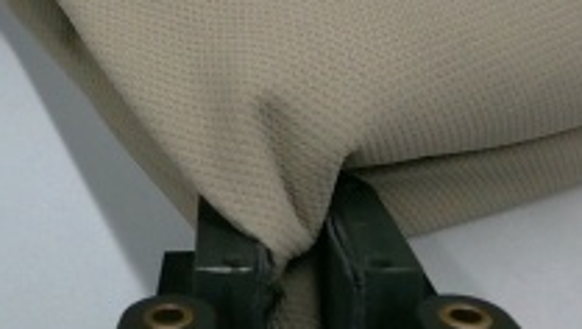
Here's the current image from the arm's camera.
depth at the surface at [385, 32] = 9.5 cm
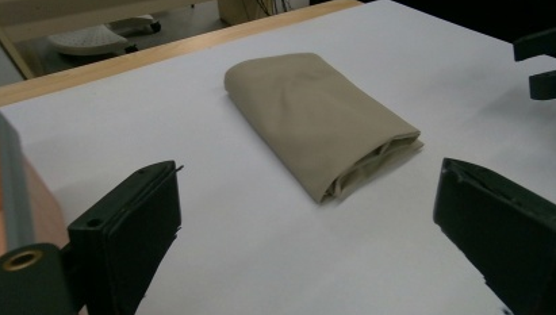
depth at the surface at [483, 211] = 7.4 cm
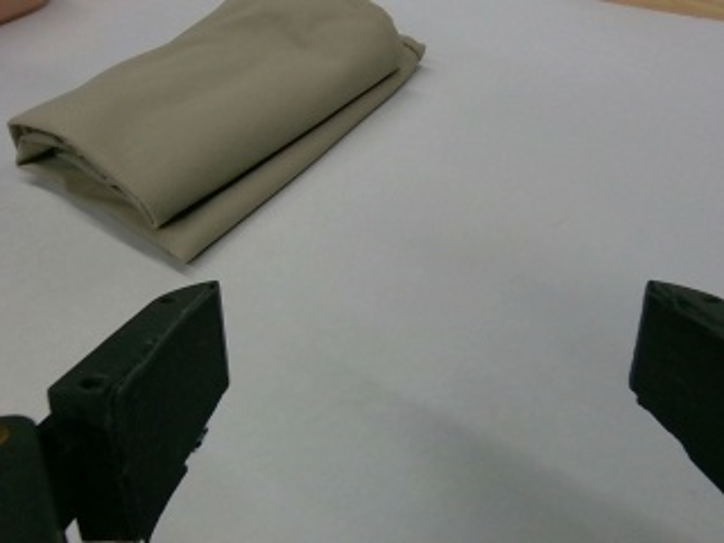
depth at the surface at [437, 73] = 27.5 cm
